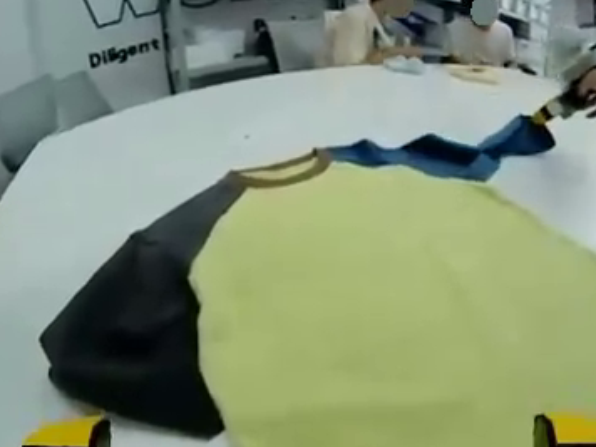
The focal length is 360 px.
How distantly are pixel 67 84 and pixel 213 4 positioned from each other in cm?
127.5

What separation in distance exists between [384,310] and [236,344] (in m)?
0.103

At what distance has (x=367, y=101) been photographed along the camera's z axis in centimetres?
74.3

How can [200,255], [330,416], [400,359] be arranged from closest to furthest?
[330,416], [400,359], [200,255]

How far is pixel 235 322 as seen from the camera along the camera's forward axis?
0.232 m

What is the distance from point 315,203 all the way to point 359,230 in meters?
0.065

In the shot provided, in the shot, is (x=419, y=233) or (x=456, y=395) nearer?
(x=456, y=395)

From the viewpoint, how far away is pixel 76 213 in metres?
0.408

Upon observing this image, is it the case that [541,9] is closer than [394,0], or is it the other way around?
[394,0]

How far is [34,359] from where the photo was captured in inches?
8.33

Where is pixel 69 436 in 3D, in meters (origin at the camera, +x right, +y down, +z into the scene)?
(-0.068, 0.058, 0.073)

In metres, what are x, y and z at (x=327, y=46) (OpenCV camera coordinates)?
(0.120, -0.820, 1.489)

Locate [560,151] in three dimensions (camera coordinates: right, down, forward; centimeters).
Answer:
(47.2, -14.8, 51.3)

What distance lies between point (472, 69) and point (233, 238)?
4.297 feet

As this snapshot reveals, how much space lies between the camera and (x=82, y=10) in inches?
72.08

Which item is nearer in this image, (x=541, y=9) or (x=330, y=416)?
(x=330, y=416)

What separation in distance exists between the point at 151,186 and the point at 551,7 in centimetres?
551.1

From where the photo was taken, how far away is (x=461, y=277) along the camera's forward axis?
25.9 cm

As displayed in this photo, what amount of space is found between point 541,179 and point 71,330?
55.2 cm

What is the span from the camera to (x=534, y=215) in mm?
332

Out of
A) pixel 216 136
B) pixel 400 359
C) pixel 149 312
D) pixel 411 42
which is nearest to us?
pixel 400 359

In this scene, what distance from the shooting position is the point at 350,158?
46.1 centimetres

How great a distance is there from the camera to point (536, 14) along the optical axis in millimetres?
3224
